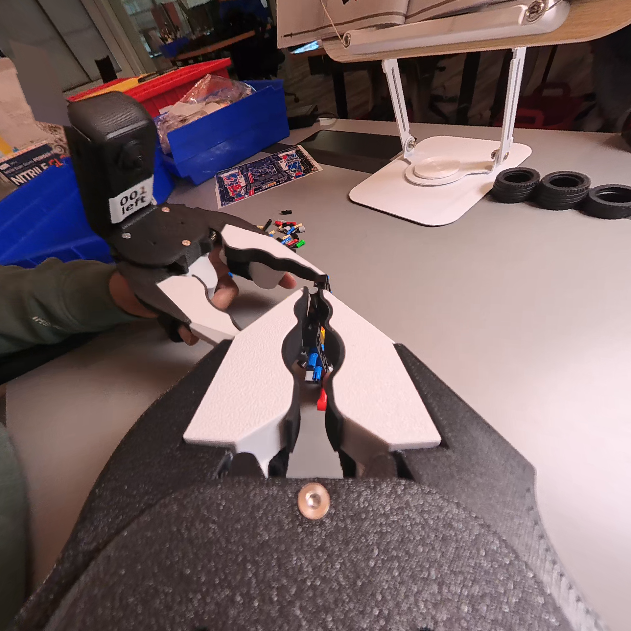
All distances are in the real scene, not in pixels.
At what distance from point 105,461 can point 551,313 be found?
0.390 metres

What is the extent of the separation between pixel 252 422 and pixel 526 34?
0.341 meters

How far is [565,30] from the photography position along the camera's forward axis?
198 mm

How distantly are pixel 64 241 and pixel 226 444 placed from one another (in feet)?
2.213

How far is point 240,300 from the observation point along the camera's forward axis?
0.311 meters

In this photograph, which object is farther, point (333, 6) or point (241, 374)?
point (333, 6)

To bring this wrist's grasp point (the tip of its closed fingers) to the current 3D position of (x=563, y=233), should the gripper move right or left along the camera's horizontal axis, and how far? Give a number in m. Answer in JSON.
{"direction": "right", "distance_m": 0.251}

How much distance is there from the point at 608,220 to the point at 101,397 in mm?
538

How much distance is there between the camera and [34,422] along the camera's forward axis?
0.866 feet

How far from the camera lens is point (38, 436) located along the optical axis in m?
0.252

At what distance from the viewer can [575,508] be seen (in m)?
0.144

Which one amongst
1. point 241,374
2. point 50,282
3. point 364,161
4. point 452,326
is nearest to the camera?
point 241,374

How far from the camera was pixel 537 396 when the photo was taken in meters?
0.182

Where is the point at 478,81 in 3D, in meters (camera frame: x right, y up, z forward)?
(1.493, 2.145, 2.431)

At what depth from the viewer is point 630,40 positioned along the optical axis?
1.197m

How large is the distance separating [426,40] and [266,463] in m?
0.368

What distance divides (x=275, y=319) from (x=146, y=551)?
74mm

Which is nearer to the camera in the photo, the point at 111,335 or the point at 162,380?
the point at 162,380

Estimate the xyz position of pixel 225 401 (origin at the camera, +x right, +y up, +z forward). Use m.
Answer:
(-0.025, -0.024, 0.073)

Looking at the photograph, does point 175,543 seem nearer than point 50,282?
Yes

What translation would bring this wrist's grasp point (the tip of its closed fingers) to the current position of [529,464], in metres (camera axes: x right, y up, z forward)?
(0.129, -0.104, 0.007)

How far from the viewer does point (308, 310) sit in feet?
0.440

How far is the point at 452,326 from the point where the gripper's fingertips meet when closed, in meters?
0.143

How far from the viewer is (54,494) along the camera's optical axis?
0.698ft

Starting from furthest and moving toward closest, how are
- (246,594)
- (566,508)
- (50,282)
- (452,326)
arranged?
(50,282), (452,326), (566,508), (246,594)

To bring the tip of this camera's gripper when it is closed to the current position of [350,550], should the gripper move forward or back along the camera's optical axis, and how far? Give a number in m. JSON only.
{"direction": "back", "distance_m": 0.109}

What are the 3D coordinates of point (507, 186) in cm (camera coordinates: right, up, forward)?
(21.9, 14.7, 30.2)
